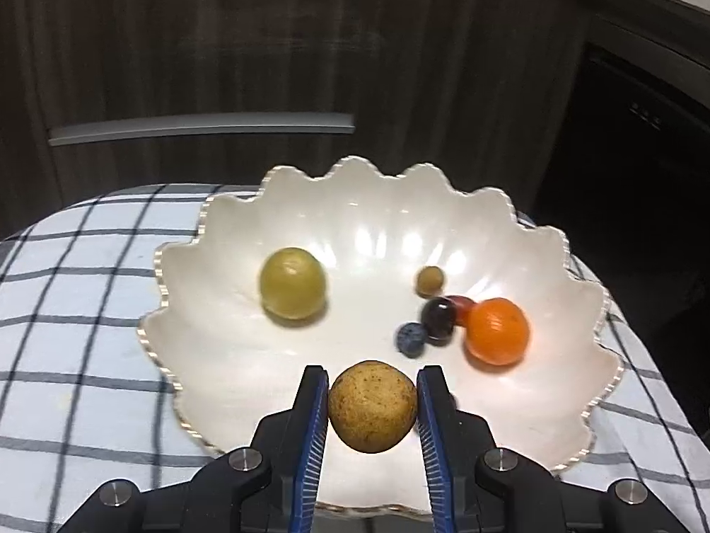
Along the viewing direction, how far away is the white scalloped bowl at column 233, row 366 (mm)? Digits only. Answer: 255
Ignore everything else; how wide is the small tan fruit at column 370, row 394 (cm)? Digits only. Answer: 2.4
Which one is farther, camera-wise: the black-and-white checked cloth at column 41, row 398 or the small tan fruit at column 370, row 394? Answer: black-and-white checked cloth
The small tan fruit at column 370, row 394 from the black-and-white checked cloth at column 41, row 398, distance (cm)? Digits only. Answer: 24.8
